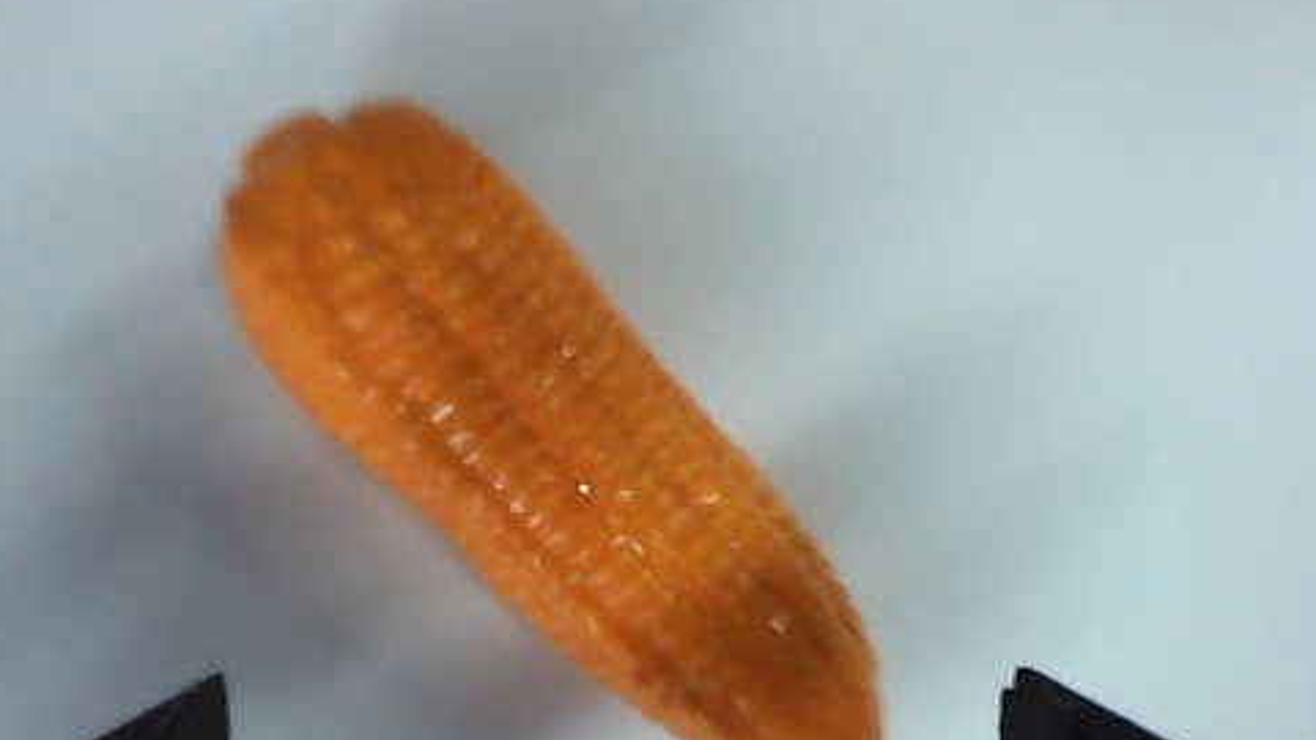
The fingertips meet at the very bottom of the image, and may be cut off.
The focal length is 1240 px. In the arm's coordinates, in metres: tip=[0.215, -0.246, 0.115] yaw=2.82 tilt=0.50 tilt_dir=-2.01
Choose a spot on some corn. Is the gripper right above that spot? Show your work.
Corn: at (546, 445)
Going straight down, the gripper lands at: (592, 692)
Gap right in the picture ≈ -0.008 m
Gap up in the picture ≈ 0.036 m
Picture right, in the arm's axes = (cos(yaw), sin(yaw)) = (cos(2.82), sin(2.82)) = (-0.949, 0.316)
Picture up, in the arm's axes = (-sin(yaw), cos(yaw)) = (-0.316, -0.949)
Move = gap right × picture right + gap up × picture up = -0.008 × (-0.949, 0.316) + 0.036 × (-0.316, -0.949) = (-0.004, -0.037) m
Goal = tip + move = (0.215, -0.246) + (-0.004, -0.037) = (0.211, -0.283) m
Length of the move = √((-0.004)² + (-0.037)²) = 0.037 m
Lined up (within 0.02 m)? 0.037 ≥ 0.02, so no
